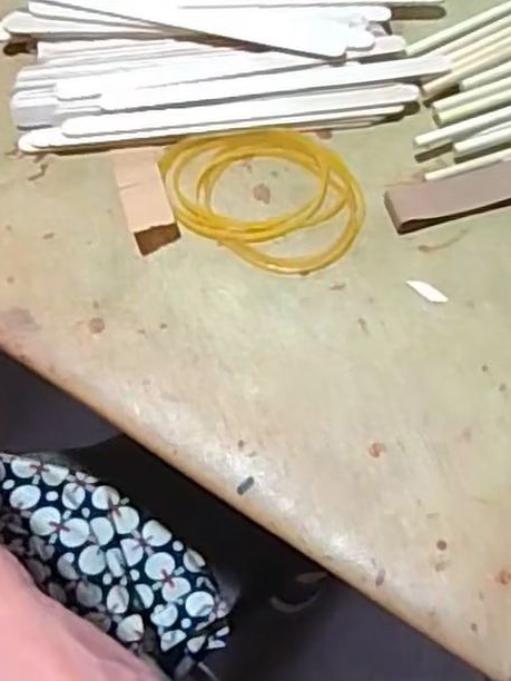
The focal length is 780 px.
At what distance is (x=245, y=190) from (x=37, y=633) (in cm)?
19.5

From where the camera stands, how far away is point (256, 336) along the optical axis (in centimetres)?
31.7

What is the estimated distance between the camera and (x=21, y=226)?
346 mm

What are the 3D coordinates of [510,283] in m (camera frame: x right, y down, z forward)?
(0.106, -0.024, 0.317)

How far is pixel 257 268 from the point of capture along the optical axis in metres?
0.329

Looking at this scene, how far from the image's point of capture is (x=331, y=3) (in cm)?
37.5

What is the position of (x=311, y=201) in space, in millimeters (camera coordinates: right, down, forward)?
(25, -60, 340)

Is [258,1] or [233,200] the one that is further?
[258,1]

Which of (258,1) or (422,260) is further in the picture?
(258,1)

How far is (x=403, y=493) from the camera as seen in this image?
0.929 feet

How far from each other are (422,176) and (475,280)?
5.5 cm

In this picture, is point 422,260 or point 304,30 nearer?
point 422,260

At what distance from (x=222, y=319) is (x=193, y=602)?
0.234 metres

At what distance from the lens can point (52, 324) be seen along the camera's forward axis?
32.2 centimetres

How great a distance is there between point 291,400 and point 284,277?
0.054 meters

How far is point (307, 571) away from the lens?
88.9 centimetres

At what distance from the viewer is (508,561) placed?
0.882 ft

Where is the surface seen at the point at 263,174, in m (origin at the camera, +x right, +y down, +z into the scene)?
(0.004, -0.073, 0.349)

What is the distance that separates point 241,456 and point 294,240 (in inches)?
3.79

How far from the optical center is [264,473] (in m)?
0.290

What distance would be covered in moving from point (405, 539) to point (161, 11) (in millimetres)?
266
